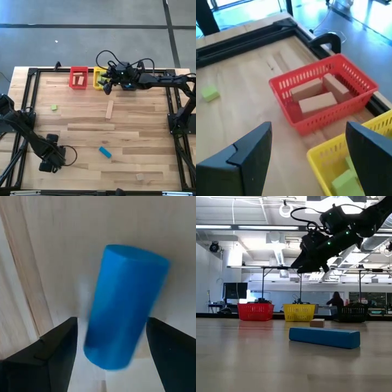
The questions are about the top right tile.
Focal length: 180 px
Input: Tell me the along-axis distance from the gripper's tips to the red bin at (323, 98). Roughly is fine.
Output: Looks like 0.19m.
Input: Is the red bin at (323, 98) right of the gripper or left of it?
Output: Going by the photo, right.
